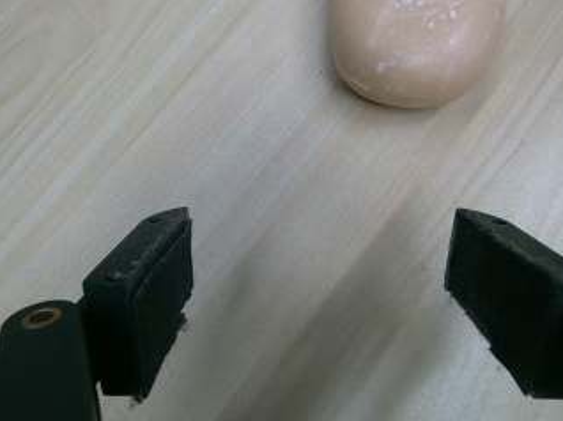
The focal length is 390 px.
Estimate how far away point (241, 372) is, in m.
0.12
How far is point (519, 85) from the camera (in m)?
0.14
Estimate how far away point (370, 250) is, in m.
0.13
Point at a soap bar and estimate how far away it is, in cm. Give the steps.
Position in the image: (416, 45)
Edge pixels: (331, 53), (493, 53)
Size in the image = 493 - 331 = 162 px
True size ≈ 5.1 cm
Depth = focal length × true size / size in the image = 390 × 5.1 / 162 = 12.3 cm
